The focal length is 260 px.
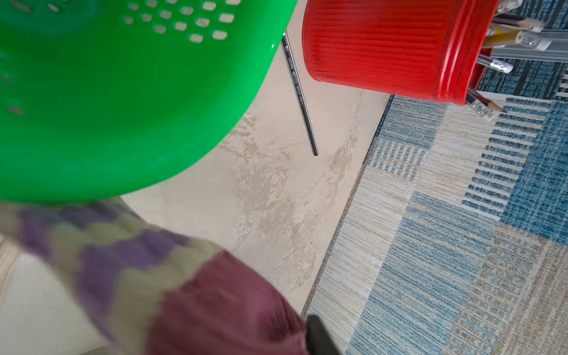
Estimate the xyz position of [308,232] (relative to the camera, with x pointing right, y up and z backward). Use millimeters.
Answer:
(40, -87, -442)

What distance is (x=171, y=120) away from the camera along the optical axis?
0.300 ft

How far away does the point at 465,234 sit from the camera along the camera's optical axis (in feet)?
1.642

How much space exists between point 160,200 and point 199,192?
0.037 metres

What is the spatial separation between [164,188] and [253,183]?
0.104 metres

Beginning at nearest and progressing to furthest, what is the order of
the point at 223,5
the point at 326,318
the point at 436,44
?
1. the point at 223,5
2. the point at 436,44
3. the point at 326,318

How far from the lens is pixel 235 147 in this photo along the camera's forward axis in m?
0.244

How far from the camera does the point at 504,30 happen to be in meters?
0.213

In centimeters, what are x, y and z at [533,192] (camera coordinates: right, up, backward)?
(42.1, -2.4, -46.5)

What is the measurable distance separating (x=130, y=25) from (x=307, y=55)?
0.197 meters

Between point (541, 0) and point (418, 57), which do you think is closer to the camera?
point (418, 57)

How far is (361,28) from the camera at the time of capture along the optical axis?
0.235 meters

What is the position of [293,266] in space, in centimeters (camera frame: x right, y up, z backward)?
(1.5, -14.2, -44.0)

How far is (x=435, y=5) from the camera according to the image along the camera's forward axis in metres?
0.199

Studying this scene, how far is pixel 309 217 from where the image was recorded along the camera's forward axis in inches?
16.82

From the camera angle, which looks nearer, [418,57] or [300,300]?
[418,57]

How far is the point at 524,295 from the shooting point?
0.450 metres

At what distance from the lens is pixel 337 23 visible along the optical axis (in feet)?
0.811

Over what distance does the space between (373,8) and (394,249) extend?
0.456m

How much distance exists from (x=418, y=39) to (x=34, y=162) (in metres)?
0.243

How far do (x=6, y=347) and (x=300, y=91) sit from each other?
0.300 m

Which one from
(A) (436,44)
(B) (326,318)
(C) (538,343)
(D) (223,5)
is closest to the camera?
(D) (223,5)

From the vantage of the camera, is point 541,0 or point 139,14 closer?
point 139,14
